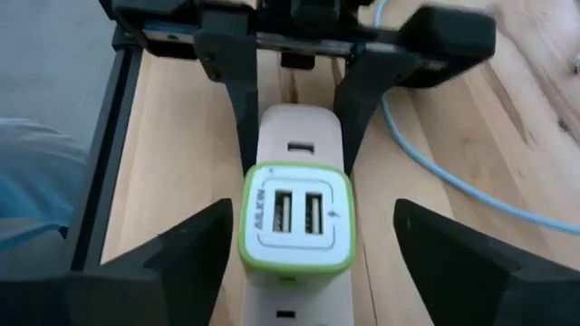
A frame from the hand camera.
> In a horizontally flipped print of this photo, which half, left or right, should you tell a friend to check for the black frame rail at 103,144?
right
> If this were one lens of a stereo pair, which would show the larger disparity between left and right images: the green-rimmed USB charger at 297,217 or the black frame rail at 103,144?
the green-rimmed USB charger
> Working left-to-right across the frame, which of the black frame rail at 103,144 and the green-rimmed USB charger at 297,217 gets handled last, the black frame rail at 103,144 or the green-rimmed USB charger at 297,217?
the green-rimmed USB charger
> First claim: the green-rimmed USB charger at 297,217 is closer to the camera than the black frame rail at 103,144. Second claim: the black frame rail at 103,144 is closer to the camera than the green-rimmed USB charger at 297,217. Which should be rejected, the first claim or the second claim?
the second claim
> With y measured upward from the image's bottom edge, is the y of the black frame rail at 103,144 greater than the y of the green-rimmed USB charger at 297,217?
yes
